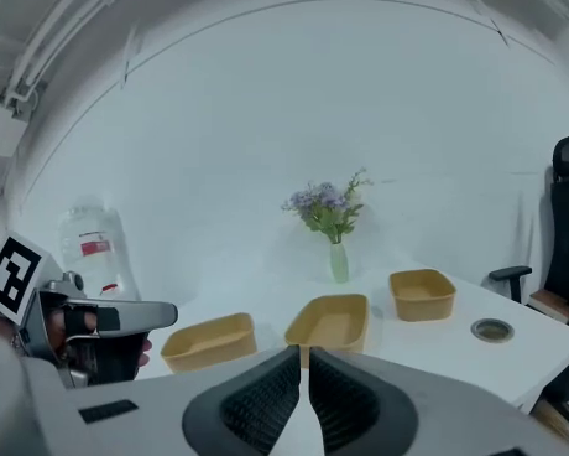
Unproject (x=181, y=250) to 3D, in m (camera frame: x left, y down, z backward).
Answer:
(0.458, 0.091, -0.775)

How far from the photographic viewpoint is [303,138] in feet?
2.23

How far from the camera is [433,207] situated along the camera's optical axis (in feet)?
1.94

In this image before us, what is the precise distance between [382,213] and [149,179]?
103.6 centimetres

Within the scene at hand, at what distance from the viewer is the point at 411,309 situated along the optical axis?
26.0cm

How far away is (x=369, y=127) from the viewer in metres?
0.64

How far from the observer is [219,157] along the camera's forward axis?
0.74 metres

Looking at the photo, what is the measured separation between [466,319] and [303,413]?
0.992 feet

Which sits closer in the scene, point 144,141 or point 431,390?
point 431,390

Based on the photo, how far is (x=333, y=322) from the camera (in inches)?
12.49

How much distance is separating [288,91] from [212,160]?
0.41 meters

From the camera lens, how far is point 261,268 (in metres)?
0.71

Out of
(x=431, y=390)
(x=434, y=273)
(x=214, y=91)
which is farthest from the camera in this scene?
(x=214, y=91)

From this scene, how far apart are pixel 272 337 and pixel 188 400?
1.075 ft

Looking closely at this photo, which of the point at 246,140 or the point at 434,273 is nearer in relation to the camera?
the point at 434,273

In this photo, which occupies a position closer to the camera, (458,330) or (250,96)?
(458,330)

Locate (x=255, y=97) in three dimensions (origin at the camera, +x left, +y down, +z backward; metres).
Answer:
(0.128, -0.543, -0.713)

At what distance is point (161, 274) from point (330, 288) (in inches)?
30.80

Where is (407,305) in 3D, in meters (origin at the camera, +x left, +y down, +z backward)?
(-0.215, 0.131, -0.265)

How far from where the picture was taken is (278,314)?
17.08 inches

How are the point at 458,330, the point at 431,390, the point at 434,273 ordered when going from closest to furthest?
the point at 431,390 < the point at 458,330 < the point at 434,273

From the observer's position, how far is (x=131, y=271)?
2.758ft

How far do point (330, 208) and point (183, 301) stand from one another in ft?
2.53
